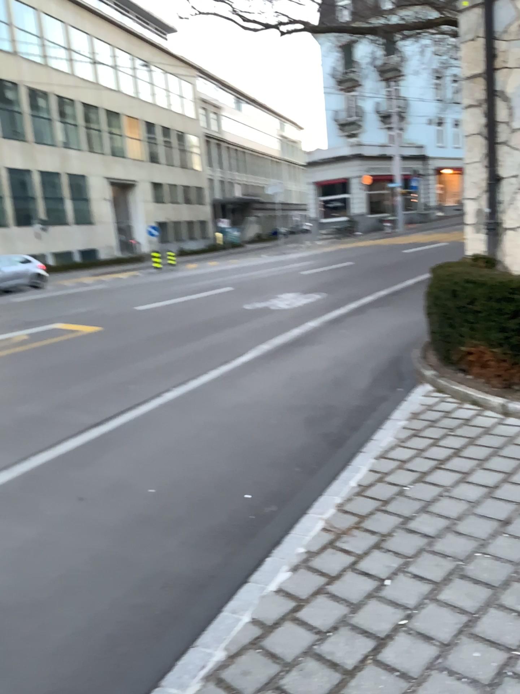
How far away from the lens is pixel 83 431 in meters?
4.99

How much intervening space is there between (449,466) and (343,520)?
81cm

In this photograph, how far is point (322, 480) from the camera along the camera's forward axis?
3447 millimetres

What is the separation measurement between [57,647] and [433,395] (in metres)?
3.27

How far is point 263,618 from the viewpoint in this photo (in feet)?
7.54

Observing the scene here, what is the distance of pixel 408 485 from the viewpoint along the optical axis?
3.22 meters

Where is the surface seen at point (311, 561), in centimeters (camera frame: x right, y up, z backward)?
(24, -101, -263)

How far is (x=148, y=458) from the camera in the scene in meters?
4.15

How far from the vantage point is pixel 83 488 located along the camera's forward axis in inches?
149

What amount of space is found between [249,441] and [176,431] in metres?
0.76

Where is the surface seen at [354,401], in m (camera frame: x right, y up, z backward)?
(0.78, -0.50, -4.73)

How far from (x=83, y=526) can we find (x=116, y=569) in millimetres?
574

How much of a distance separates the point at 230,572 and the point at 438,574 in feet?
2.99

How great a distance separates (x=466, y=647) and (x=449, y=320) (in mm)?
3036

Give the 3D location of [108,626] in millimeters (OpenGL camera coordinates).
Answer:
(-614, -1170, -2365)

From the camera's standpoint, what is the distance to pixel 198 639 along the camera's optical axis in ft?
7.30

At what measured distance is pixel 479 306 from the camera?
442 centimetres

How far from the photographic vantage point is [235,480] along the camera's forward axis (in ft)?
11.8
